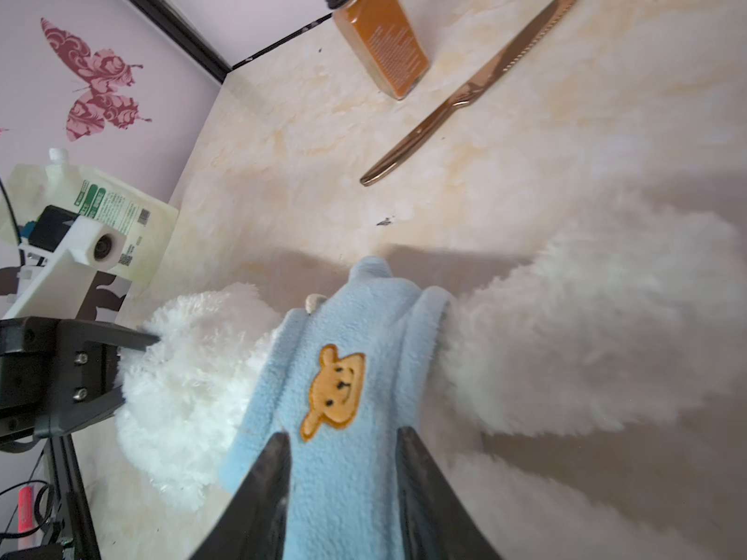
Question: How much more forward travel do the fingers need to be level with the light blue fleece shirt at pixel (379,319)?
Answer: 0.064 m.

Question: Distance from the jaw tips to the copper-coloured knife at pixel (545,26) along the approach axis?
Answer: 0.212 m.

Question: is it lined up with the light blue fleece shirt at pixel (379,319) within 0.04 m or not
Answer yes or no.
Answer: Yes.

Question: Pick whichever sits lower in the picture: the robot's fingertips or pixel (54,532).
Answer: Pixel (54,532).

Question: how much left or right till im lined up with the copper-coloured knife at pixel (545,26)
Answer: Right 0.151 m.

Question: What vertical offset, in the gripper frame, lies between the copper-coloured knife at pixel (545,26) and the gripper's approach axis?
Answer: Up 0.130 m.

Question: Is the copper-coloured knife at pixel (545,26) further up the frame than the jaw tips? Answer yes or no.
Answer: Yes.

